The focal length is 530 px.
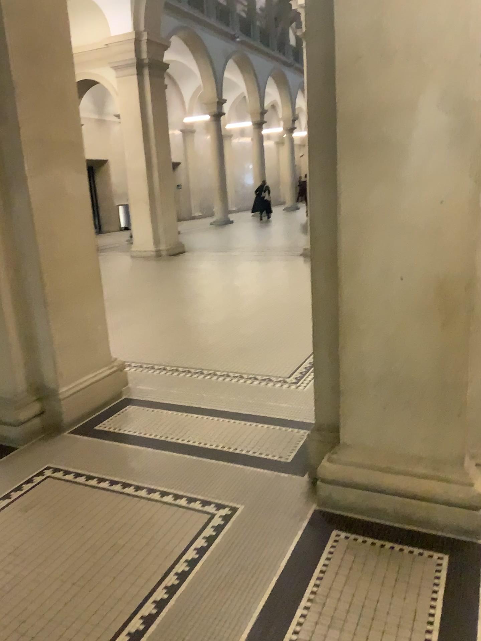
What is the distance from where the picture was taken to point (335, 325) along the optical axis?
2.47 m

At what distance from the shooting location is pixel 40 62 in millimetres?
3205

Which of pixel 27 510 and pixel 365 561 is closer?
pixel 365 561

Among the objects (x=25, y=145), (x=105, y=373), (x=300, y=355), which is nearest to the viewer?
(x=25, y=145)

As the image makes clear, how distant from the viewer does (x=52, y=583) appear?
2129mm

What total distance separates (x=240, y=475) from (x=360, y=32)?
2.17 m

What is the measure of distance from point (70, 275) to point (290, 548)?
2234mm

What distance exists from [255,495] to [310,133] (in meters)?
1.77

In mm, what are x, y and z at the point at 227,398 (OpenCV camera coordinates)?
(-84, 623, 3914)

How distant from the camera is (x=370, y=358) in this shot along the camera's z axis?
7.69ft

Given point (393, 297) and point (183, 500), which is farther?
point (183, 500)

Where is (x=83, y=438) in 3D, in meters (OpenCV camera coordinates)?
(-1.00, 0.80, 3.39)

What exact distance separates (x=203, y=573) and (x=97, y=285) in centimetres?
227

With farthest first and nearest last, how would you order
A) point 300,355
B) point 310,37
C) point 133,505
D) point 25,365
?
point 300,355
point 25,365
point 133,505
point 310,37

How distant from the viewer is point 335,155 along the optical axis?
7.57 ft

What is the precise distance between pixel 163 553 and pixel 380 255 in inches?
61.5

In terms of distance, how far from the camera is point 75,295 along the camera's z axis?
3596 millimetres

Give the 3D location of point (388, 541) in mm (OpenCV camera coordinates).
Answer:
(636, 971, 2273)

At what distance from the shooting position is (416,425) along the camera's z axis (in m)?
2.32

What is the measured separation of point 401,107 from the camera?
2.05 metres

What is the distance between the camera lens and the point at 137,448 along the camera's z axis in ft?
10.6

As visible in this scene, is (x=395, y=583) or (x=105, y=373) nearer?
(x=395, y=583)

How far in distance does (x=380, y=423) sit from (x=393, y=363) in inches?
11.7
